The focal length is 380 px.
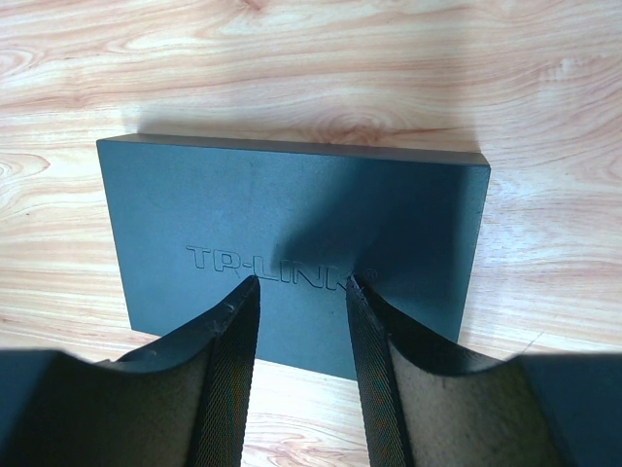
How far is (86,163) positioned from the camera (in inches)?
7.84

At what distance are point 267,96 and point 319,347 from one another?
110 millimetres

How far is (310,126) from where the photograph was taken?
157 mm

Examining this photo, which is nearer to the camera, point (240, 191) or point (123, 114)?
point (240, 191)

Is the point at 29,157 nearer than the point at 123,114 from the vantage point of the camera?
No

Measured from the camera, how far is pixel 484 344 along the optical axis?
16.9 cm

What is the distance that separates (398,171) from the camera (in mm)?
128

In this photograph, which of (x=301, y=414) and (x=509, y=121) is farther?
(x=301, y=414)

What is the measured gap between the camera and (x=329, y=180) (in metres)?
0.136

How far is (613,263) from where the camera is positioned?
0.141 m

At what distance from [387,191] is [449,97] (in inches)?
1.72

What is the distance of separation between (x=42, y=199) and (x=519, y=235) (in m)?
0.251

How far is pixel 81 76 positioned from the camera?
181mm

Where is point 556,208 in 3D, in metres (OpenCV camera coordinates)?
(0.094, -0.009, 0.140)

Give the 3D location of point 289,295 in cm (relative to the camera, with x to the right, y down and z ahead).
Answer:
(-0.7, 2.7, 16.0)

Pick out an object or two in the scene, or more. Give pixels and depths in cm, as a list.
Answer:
- switch (292, 214): 14.6 cm

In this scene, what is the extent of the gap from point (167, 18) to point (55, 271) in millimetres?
173

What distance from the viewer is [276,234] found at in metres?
0.151
